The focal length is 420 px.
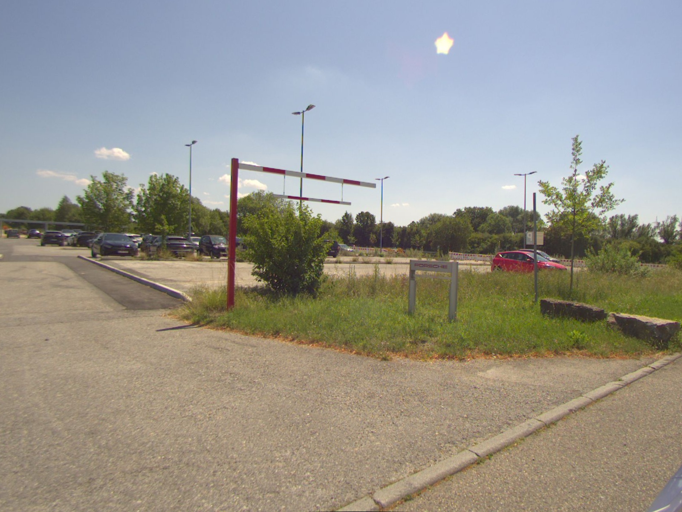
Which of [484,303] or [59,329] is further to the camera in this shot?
[484,303]

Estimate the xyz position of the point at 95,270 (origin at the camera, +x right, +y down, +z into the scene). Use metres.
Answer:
(-8.90, 0.52, 15.79)

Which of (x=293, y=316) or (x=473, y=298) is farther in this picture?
(x=473, y=298)

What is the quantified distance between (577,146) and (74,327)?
1338cm

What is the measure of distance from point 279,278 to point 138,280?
5940 millimetres

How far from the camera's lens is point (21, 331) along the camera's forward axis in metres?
6.26

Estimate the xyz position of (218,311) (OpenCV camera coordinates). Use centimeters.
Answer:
(-225, 99, 790)

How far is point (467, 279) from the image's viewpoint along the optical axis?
12.2 m

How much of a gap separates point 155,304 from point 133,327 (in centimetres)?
203

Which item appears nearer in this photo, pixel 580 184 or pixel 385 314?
pixel 385 314

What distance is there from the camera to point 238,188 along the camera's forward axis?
796 cm

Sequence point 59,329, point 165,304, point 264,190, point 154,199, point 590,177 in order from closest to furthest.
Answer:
1. point 59,329
2. point 165,304
3. point 590,177
4. point 154,199
5. point 264,190

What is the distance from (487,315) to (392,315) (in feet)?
6.56

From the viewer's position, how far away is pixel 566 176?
494 inches

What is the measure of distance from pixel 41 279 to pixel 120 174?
1784 inches

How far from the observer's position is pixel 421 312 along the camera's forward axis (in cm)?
848

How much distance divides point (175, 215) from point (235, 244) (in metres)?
51.1

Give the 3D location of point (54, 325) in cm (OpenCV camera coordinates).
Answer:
(-439, 102, 672)

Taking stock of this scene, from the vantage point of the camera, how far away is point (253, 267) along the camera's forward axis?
32.1 feet

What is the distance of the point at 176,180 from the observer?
5554 cm

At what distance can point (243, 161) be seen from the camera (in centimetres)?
807

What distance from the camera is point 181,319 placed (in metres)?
7.54

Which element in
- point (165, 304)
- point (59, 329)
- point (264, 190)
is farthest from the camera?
point (264, 190)
